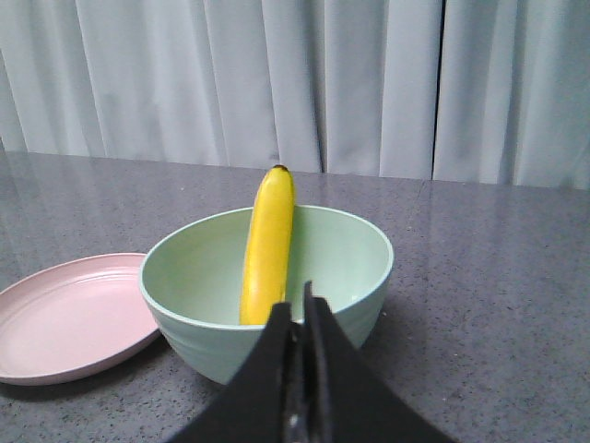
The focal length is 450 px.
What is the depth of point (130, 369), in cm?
38.9
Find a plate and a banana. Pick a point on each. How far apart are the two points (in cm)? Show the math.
Plate: at (76, 317), depth ≈ 46.0 cm
Banana: at (271, 221), depth ≈ 41.3 cm
Offset across the image ≈ 22.0 cm
Depth offset = 46.0 - 41.3 = 4.7 cm
Straight-line distance = √(offset across the image² + depth offset²) = √(22.0² + 4.7²) = 22.5 cm
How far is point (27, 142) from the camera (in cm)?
113.4
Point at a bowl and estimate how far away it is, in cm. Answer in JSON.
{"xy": [191, 271], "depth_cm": 41.9}
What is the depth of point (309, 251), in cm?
45.2
